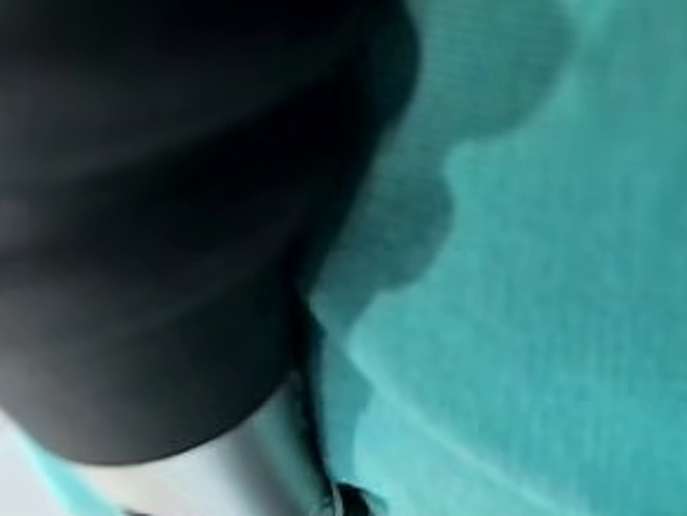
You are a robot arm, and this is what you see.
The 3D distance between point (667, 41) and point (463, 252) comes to 1.1 in.
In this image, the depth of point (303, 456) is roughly 4.3 in.
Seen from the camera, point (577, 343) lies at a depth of 3.0 in.
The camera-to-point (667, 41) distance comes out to 2.5 in.
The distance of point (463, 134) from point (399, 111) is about 0.3 in.
